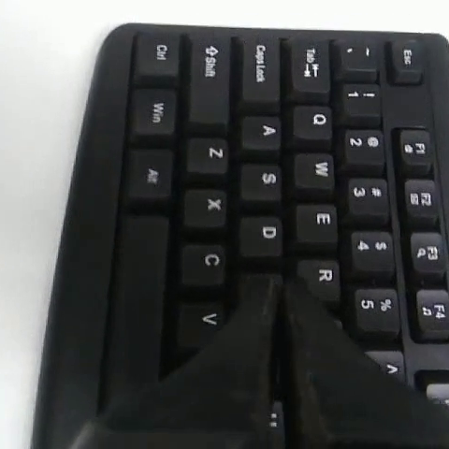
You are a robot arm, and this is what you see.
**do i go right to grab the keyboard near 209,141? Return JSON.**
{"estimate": false}

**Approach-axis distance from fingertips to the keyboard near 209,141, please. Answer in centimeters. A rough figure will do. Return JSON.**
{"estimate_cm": 6}

